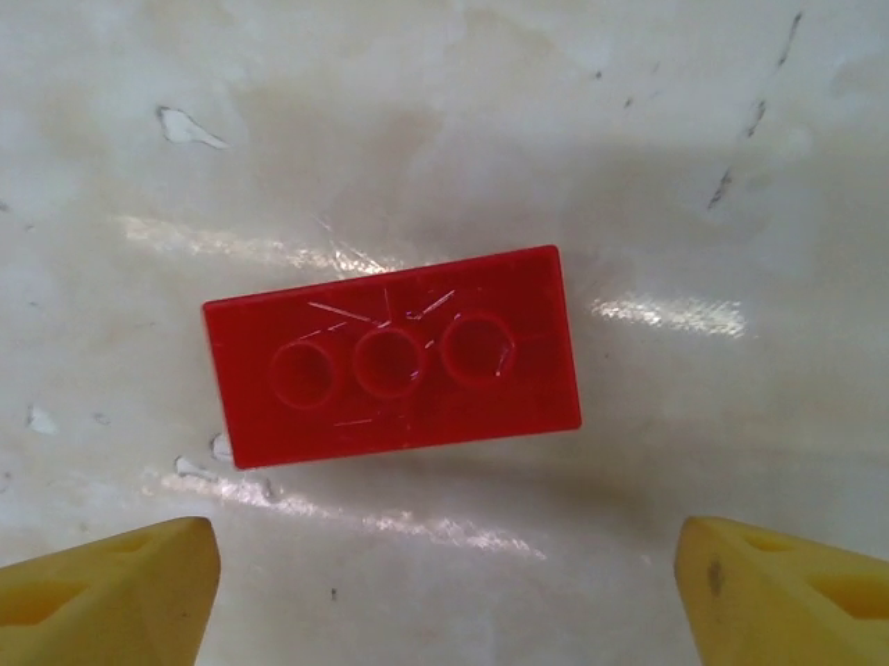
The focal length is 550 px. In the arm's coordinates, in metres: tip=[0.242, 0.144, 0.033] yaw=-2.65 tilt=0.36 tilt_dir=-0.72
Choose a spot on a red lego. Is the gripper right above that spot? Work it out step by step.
Red lego: at (392, 355)
Going straight down, the gripper lands at: (463, 484)
Gap right in the image ~ -0.010 m
Gap up in the image ~ 0.032 m
Image right, in the arm's axes = (cos(yaw), sin(yaw)) = (cos(-2.65), sin(-2.65)) = (-0.882, -0.472)
Image up, in the arm's axes = (-sin(yaw), cos(yaw)) = (0.472, -0.882)
Move = gap right * image right + gap up * image up = -0.010 * (-0.882, -0.472) + 0.032 * (0.472, -0.882) = (0.024, -0.024) m
Target = tip + move = (0.242, 0.144) + (0.024, -0.024) = (0.266, 0.120) m
Length of the move = sqrt(0.024**2 + (-0.024)**2) = 0.034 m
Lined up (within 0.02 m)? 0.034 >= 0.02, so no
